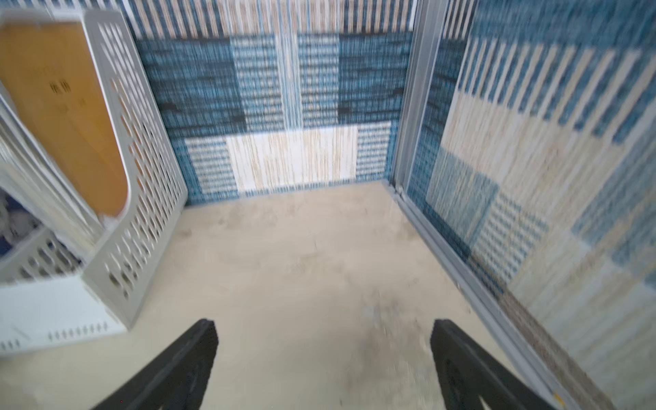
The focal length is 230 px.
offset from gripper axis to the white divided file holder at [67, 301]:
left by 25 cm / down by 9 cm
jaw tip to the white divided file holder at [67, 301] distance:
28 cm
